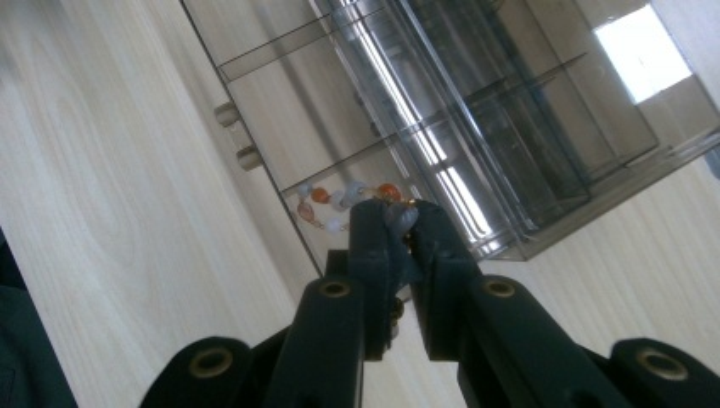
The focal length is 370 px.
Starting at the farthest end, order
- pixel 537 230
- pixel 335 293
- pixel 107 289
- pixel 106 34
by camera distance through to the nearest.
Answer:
pixel 106 34, pixel 107 289, pixel 537 230, pixel 335 293

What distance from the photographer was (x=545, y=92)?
0.29m

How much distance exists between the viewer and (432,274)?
8.1 cm

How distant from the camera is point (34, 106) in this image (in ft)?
0.83

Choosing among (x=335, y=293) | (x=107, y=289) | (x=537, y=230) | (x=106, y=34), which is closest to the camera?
(x=335, y=293)

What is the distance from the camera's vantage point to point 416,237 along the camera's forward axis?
93 millimetres

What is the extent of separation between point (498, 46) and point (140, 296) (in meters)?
0.32

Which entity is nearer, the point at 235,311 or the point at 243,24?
the point at 235,311

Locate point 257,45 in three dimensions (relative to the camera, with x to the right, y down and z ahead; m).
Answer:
(-0.076, -0.119, 0.275)

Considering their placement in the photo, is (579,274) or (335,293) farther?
(579,274)

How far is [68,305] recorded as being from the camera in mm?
241

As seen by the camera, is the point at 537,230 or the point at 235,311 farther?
the point at 235,311

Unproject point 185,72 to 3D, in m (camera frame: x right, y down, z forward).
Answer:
(-0.126, -0.096, 0.267)

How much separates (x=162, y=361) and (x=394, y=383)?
0.515 ft

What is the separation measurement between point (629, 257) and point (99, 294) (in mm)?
385

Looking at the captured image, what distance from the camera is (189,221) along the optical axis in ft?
0.84

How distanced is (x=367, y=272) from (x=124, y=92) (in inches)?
10.41

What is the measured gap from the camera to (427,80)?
17.7 cm

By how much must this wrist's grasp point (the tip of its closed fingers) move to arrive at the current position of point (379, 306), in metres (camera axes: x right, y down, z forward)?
(-0.004, 0.016, -0.030)

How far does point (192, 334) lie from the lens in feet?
0.81

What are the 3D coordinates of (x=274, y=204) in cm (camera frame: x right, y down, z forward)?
(-6.0, 0.1, 26.2)

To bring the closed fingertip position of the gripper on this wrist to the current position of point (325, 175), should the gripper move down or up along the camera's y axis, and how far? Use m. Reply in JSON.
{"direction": "up", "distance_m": 0.027}

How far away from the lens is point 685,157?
0.19 m

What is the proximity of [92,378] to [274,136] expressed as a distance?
199mm

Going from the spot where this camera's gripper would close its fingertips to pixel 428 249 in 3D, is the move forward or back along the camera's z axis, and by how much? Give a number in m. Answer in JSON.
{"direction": "back", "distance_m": 0.028}

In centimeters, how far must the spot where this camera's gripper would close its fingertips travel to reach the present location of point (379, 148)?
16.8

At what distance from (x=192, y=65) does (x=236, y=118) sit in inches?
4.73
